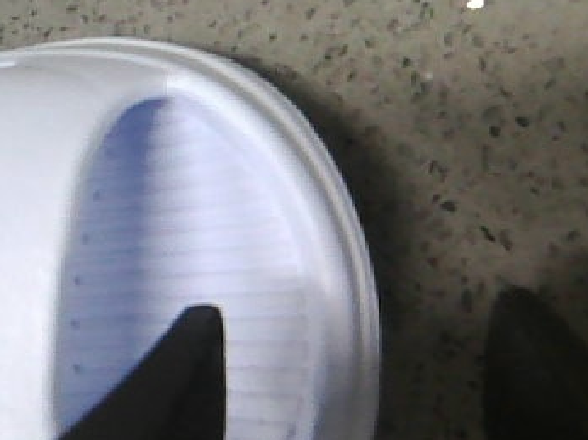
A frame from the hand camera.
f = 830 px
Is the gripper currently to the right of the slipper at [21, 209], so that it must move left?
yep

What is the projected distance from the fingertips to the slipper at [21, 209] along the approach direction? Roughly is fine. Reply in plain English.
Still 1 inch.

